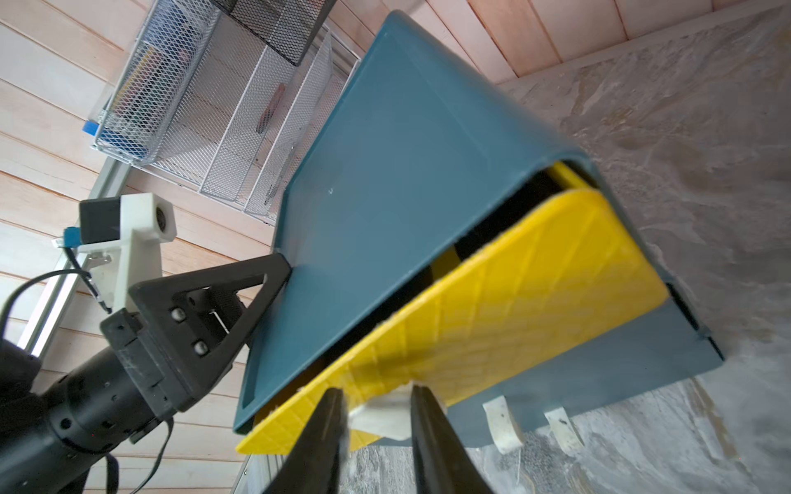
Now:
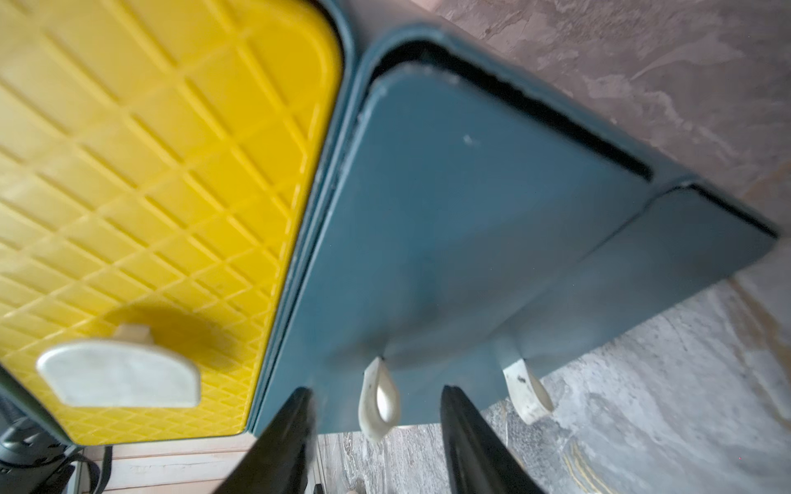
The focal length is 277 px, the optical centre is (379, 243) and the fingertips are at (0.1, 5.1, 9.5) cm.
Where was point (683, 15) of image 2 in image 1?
[673, 204]
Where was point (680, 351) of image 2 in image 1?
[657, 412]
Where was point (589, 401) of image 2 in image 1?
[592, 438]
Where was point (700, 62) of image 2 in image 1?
[681, 237]
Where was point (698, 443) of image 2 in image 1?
[664, 470]
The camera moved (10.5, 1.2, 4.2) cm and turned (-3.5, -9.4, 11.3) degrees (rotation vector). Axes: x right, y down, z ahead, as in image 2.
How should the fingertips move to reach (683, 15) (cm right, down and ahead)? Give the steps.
In image 1: (673, 204)
Lens distortion: small
With the camera's turn undone = (673, 204) rotated by (3.5, 9.4, -11.3) degrees = (779, 99)
Parallax in x = 779 - 683 = 96 px
Pixels from centre = 779 - 379 = 400 px
Depth = (focal length * move right - pixels from centre * move ahead) / parallax = (277 * 10.5 - 400 * 4.2) / 96 = (2908.5 - 1680) / 96 = 1228.5 / 96 = 12.8 cm
Right of the camera ≈ 14.1 cm
Down from the camera ≈ -9.9 cm
Offset = (right, down, depth) - fingertips = (14.1, -9.9, 12.8) - (0.1, 5.1, 9.5) = (14.0, -15.0, 3.3) cm
Between the fingers? no
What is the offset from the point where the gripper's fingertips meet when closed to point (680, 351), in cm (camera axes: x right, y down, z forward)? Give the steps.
In image 1: (657, 412)
Lens distortion: small
With the camera's turn undone = (657, 412) rotated by (3.5, 9.4, -11.3) degrees = (789, 351)
Parallax in x = 789 - 680 = 109 px
Pixels from centre = 789 - 379 = 410 px
Depth = (focal length * move right - pixels from centre * move ahead) / parallax = (277 * 10.5 - 410 * 4.2) / 109 = (2908.5 - 1722) / 109 = 1186.5 / 109 = 10.9 cm
Right of the camera ≈ 11.9 cm
Down from the camera ≈ 4.0 cm
Offset = (right, down, depth) - fingertips = (11.9, 4.0, 10.9) - (0.1, 5.1, 9.5) = (11.8, -1.1, 1.4) cm
Between the fingers? no
